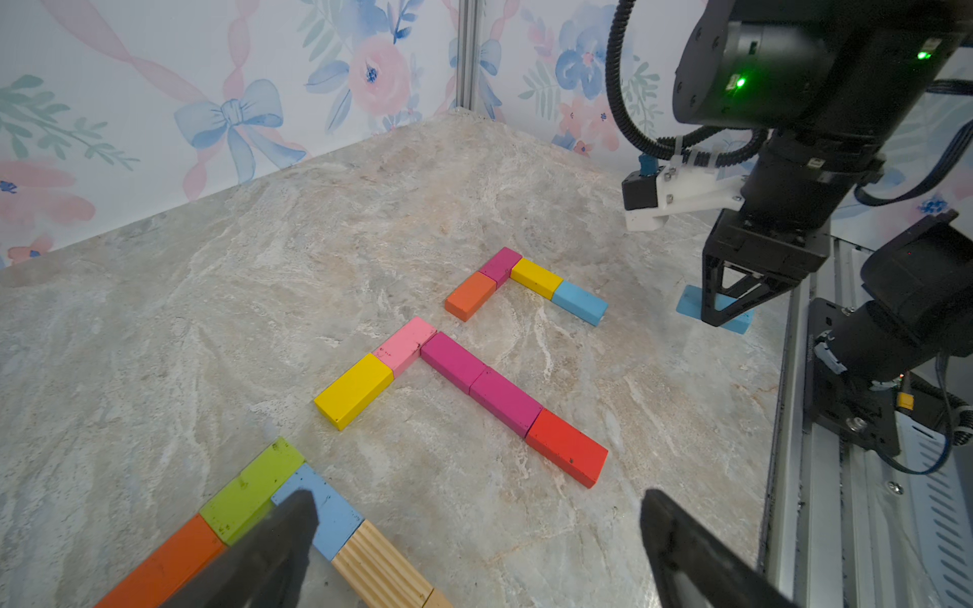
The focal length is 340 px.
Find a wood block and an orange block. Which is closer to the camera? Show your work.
Wood block: at (562, 444), depth: about 27.4 cm
Orange block: at (194, 545), depth: about 21.2 cm
Comparison: 21.2 < 27.4
Closer: orange block
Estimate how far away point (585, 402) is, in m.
0.317
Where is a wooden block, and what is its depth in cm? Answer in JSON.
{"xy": [373, 566], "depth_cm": 21.3}
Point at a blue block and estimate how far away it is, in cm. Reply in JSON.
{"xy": [339, 520], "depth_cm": 22.7}
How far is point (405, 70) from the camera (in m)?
0.666
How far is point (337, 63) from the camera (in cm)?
56.2
